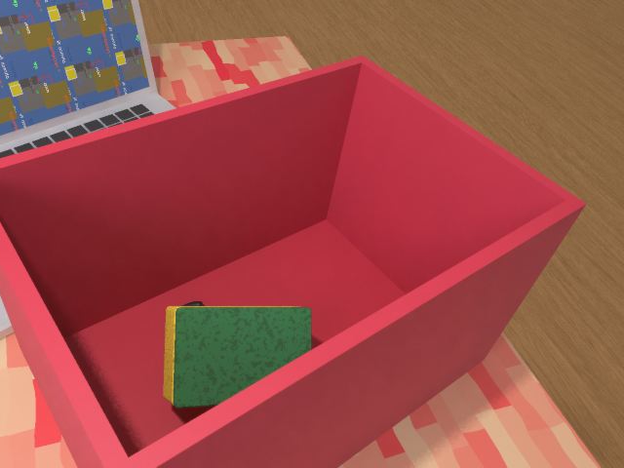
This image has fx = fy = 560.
From this vantage point, how far off is the sponge at pixel x=228, y=349? No need to be exact. Use a full sentence. In camera coordinates, the sponge at pixel x=228, y=349 has a depth of 364 mm.
What's the depth of the spot at x=406, y=215 in this frame? No need to be exact. Use a full sentence. The camera is separated from the spot at x=406, y=215 by 463 mm.
i need the depth for the spot at x=427, y=340
No need to be exact. Use a full sentence. Seen from the camera, the spot at x=427, y=340 lies at a depth of 321 mm.
Is the distance from the camera to the spot at x=100, y=462 smaller than the distance from the camera to the spot at x=298, y=206? yes
Compared with the spot at x=264, y=345, is the spot at x=26, y=156 closer to the camera? yes
